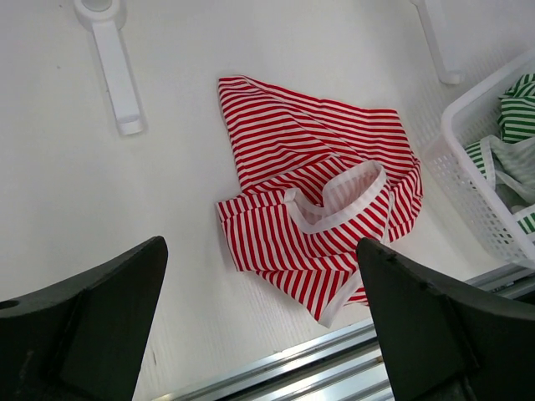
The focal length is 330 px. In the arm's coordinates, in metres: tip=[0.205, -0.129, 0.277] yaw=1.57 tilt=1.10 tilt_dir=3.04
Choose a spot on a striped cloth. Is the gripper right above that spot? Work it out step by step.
Striped cloth: at (328, 169)
Spot straight below the gripper: (225, 266)
Error right in the picture ~ 0.119 m
Error up in the picture ~ 0.117 m
Picture right, in the arm's axes = (cos(yaw), sin(yaw)) = (cos(1.57), sin(1.57)) = (0.001, 1.000)
Picture up, in the arm's axes = (-sin(yaw), cos(yaw)) = (-1.000, 0.001)
Move = error right * picture right + error up * picture up = 0.119 * (0.001, 1.000) + 0.117 * (-1.000, 0.001) = (-0.117, 0.119) m
New position = tip + move = (0.205, -0.129) + (-0.117, 0.119) = (0.088, -0.010) m
Length of the move = sqrt((-0.117)**2 + 0.119**2) = 0.167 m
Lined up (within 0.02 m)? 0.167 >= 0.02, so no
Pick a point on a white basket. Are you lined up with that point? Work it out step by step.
White basket: at (460, 188)
Spot straight below the gripper: (225, 266)
Error right in the picture ~ 0.308 m
Error up in the picture ~ 0.105 m
Picture right, in the arm's axes = (cos(yaw), sin(yaw)) = (cos(1.57), sin(1.57)) = (0.001, 1.000)
Picture up, in the arm's axes = (-sin(yaw), cos(yaw)) = (-1.000, 0.001)
Move = error right * picture right + error up * picture up = 0.308 * (0.001, 1.000) + 0.105 * (-1.000, 0.001) = (-0.105, 0.308) m
New position = tip + move = (0.205, -0.129) + (-0.105, 0.308) = (0.100, 0.179) m
Length of the move = sqrt((-0.105)**2 + 0.308**2) = 0.325 m
Lined up (within 0.02 m)? 0.325 >= 0.02, so no
